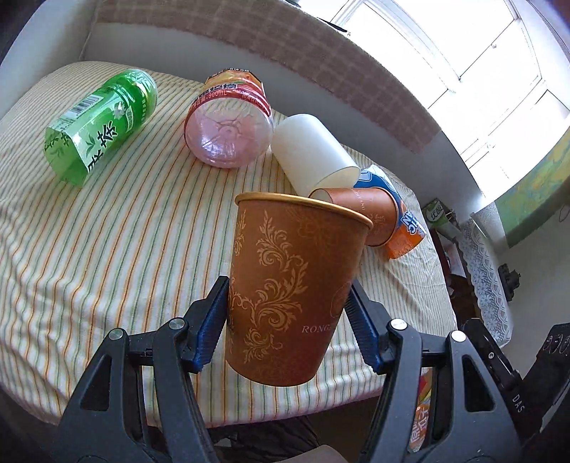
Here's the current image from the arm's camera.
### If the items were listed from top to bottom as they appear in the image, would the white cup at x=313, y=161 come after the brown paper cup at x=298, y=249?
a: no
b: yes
a

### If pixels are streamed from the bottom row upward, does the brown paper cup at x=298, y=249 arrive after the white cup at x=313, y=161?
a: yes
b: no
b

